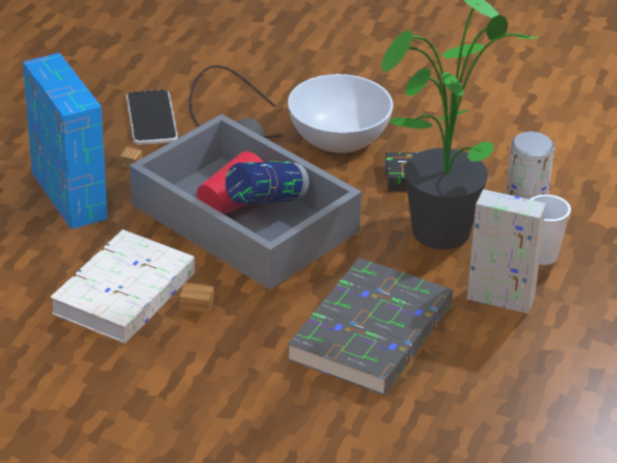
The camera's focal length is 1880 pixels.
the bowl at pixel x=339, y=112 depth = 3.14 metres
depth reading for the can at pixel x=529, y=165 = 2.88 metres
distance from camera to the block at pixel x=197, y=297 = 2.73 metres
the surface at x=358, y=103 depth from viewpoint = 3.13 metres
